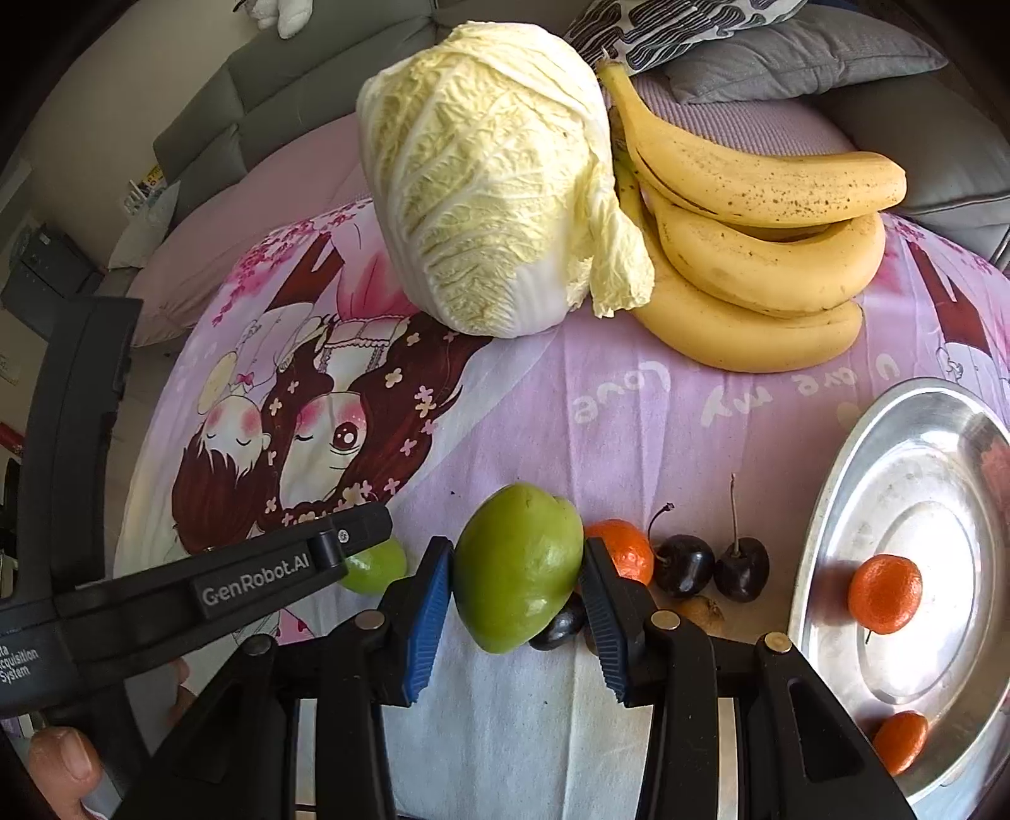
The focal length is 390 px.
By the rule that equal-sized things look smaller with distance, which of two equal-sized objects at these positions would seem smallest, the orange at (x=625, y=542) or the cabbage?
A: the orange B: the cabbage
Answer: A
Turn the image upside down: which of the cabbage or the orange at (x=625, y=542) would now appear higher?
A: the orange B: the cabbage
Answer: A
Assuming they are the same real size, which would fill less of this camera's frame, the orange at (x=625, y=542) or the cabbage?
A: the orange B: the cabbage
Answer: A
